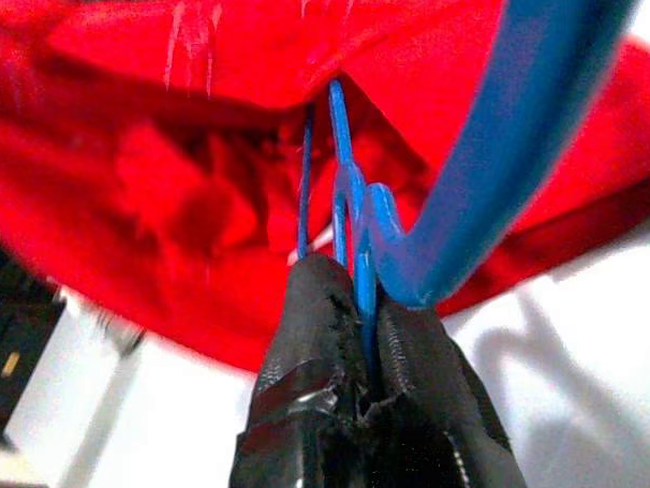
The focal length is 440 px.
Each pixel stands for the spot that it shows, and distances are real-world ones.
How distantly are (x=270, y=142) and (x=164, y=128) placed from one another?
0.051 meters

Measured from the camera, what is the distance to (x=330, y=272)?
0.256 feet

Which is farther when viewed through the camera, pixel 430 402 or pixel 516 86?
pixel 430 402

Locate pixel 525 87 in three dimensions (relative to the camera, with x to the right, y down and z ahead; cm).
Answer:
(1.7, -1.4, 3.8)

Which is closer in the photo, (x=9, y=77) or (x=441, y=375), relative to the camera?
(x=441, y=375)

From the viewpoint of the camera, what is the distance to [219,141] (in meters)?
0.212

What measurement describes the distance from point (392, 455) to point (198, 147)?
18.4cm

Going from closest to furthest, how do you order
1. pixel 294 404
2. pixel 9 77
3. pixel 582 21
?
pixel 582 21, pixel 294 404, pixel 9 77

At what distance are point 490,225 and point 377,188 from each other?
30mm

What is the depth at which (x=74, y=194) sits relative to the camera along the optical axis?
0.605ft

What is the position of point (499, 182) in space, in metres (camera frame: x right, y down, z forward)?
(0.017, -0.006, 0.043)

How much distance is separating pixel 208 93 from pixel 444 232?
0.505 feet

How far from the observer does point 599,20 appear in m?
0.035

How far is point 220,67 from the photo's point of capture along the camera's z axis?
17.3 centimetres

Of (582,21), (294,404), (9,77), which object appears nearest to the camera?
(582,21)

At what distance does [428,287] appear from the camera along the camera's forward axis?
0.054 meters

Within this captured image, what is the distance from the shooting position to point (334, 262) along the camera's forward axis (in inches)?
3.22

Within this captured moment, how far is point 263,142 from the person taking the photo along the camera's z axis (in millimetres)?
221

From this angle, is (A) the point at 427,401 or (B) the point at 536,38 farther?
(A) the point at 427,401

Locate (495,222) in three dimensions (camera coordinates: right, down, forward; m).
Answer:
(0.018, -0.002, 0.046)

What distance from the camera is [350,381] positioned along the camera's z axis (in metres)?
0.061

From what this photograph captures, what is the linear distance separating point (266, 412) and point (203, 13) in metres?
0.162

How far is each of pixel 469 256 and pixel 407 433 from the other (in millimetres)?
25
